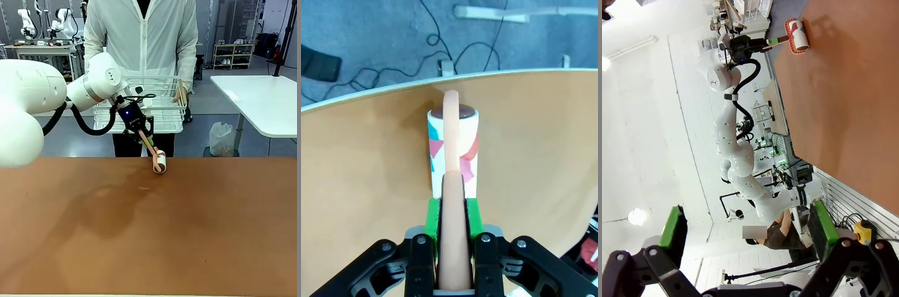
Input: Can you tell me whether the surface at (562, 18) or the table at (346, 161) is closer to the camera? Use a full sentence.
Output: Of the two, the surface at (562, 18) and the table at (346, 161), the one nearest the camera is the table at (346, 161).
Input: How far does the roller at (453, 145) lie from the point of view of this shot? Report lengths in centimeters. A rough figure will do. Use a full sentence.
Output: In camera coordinates, the roller at (453, 145) has a depth of 15 centimetres.
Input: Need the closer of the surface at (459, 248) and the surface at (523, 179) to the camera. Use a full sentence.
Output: Checking the surface at (459, 248) against the surface at (523, 179), the one with less depth is the surface at (459, 248).
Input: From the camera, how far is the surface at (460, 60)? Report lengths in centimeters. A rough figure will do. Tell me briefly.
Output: The surface at (460, 60) is at a depth of 110 centimetres.
